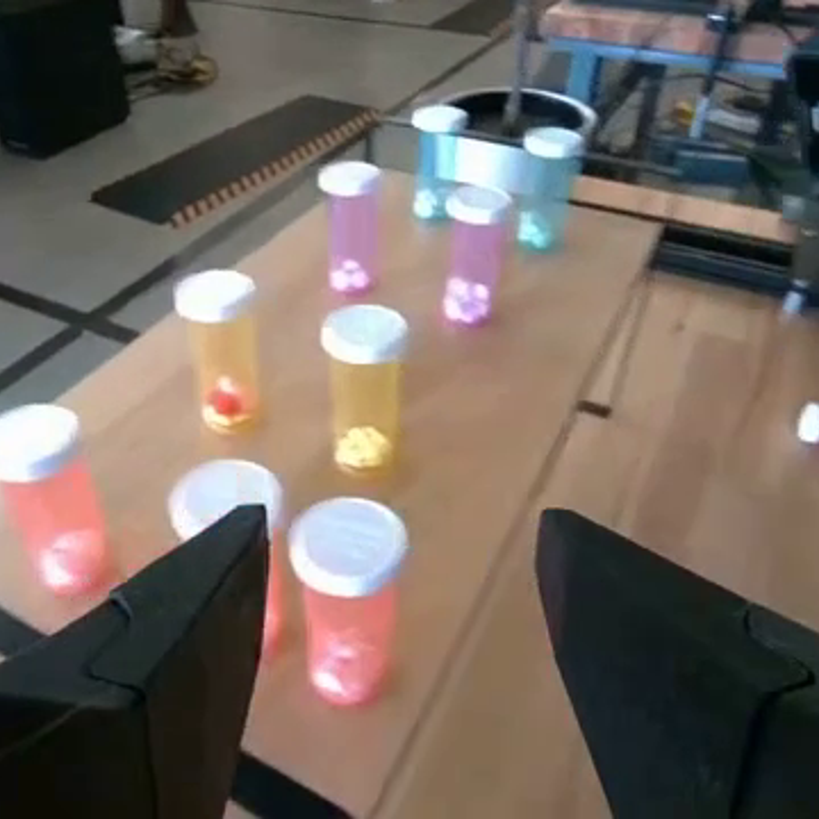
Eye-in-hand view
The pink translucent medicine bottle located at (x=349, y=533), compared to the yellow bottle located at (x=212, y=294), appears on the right side in the image.
In this shot, the vertical image direction of the pink translucent medicine bottle located at (x=349, y=533) with respect to the yellow bottle located at (x=212, y=294) is down.
In distance from the camera, the pink translucent medicine bottle located at (x=349, y=533) compared with the yellow bottle located at (x=212, y=294) is closer.
